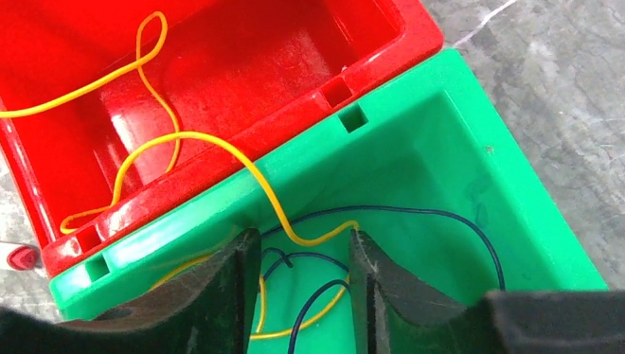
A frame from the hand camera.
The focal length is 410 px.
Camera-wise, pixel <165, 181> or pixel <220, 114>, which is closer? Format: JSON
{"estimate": "pixel <165, 181>"}
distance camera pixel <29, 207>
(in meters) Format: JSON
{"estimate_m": 0.172}
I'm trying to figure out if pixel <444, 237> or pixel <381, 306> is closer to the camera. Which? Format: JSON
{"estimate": "pixel <381, 306>"}
